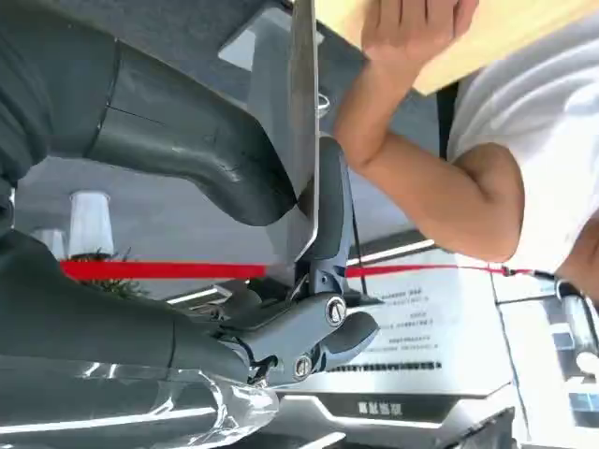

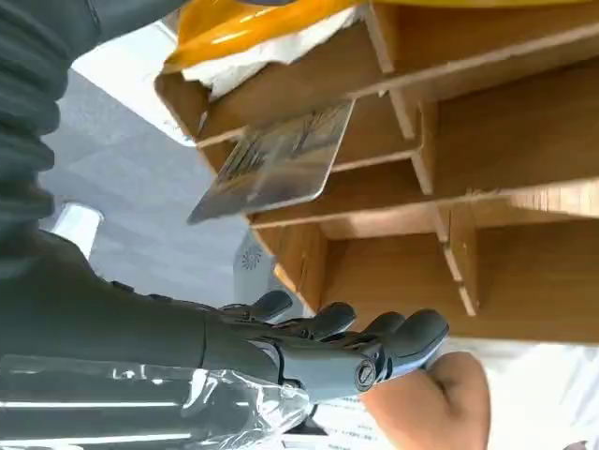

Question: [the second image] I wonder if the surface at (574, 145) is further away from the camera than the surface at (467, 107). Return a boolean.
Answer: False

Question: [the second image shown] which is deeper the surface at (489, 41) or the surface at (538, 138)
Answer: The surface at (538, 138)

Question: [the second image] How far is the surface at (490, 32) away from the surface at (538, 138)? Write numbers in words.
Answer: Five centimetres

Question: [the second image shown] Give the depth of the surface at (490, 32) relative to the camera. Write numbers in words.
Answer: Twelve centimetres

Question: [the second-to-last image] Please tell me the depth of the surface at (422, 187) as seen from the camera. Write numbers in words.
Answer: Sixty-four centimetres

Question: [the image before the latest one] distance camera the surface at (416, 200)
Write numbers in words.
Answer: Sixty-five centimetres

